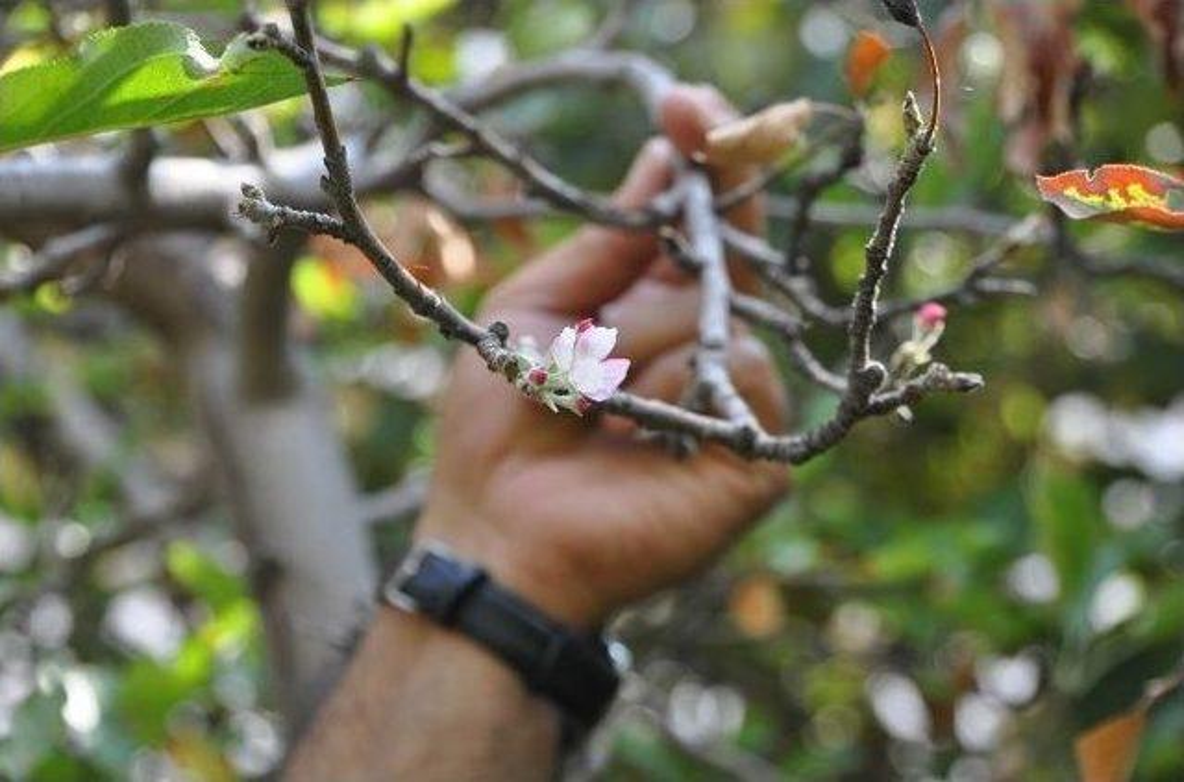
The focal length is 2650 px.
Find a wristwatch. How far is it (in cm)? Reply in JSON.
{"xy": [509, 631], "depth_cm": 79.9}
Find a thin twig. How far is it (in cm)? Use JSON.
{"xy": [713, 305], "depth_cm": 66.8}
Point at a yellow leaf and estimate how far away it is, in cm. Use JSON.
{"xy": [759, 135], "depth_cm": 67.6}
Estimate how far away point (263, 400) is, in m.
0.95
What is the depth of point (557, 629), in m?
0.80
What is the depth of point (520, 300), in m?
0.80
